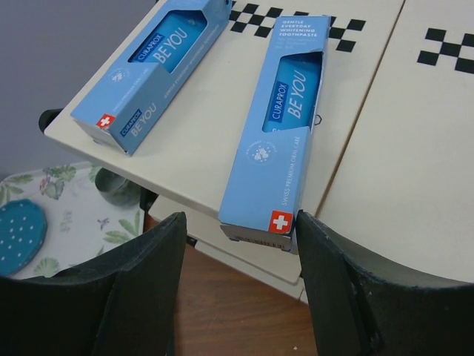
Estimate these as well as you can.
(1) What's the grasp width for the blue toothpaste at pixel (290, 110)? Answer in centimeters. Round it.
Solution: 3
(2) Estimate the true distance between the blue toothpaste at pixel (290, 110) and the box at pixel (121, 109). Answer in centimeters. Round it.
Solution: 11
